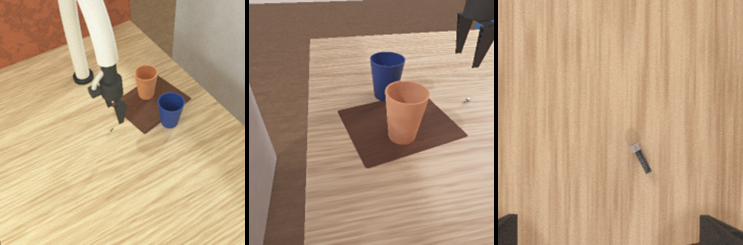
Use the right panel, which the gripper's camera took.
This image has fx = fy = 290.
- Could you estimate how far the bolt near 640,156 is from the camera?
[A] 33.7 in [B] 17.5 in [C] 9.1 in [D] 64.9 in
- C
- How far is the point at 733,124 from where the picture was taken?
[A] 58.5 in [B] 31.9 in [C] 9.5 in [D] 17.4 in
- C
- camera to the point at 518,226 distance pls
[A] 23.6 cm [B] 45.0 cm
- A
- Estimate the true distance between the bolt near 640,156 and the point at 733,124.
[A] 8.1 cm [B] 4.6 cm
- A
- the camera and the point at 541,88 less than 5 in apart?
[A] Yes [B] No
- B
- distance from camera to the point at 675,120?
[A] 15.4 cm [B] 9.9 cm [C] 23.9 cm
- C
